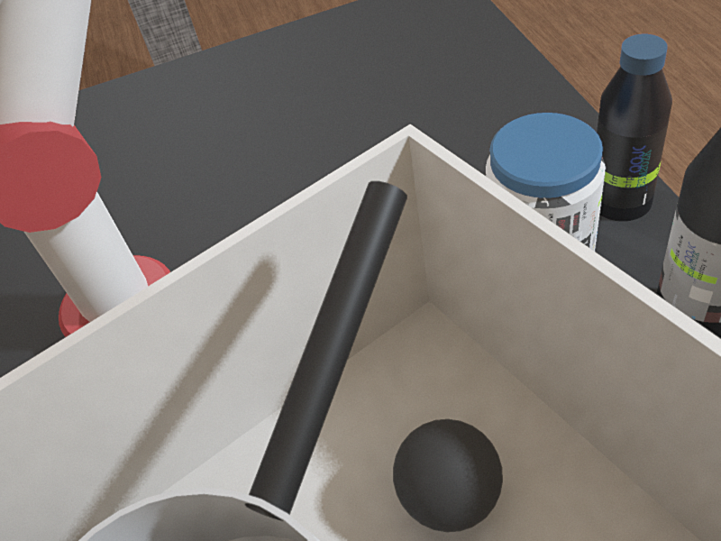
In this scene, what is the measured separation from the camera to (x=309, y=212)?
458 mm

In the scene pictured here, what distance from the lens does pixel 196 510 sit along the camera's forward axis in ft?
1.28

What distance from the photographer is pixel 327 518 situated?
19.60 inches

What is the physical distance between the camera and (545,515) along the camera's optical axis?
0.48 meters

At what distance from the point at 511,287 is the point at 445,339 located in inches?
4.43

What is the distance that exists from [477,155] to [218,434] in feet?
1.14

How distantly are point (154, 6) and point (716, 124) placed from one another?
1433 mm

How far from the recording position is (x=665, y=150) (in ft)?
6.11

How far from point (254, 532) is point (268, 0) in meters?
2.42

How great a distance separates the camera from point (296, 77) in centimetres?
82.4

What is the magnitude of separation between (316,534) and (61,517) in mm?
159

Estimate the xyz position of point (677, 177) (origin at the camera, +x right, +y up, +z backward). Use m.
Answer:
(0.742, 0.218, -1.799)

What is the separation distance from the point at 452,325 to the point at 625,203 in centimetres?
17.3

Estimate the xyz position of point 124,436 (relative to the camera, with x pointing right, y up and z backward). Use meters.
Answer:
(-0.144, -0.102, -0.470)

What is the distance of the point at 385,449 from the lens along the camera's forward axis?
1.717 ft

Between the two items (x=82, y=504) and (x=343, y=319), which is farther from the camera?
(x=82, y=504)

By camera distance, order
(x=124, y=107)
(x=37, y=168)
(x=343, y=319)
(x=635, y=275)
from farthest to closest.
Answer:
(x=124, y=107), (x=635, y=275), (x=37, y=168), (x=343, y=319)

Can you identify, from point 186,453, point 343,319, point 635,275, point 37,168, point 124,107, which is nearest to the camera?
point 343,319

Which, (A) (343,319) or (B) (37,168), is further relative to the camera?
(B) (37,168)

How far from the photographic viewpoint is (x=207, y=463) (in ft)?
1.76

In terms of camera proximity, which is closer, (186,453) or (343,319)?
(343,319)

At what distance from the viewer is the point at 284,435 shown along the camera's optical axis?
0.36 metres

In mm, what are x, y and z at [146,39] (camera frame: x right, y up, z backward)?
(-556, 601, -1997)
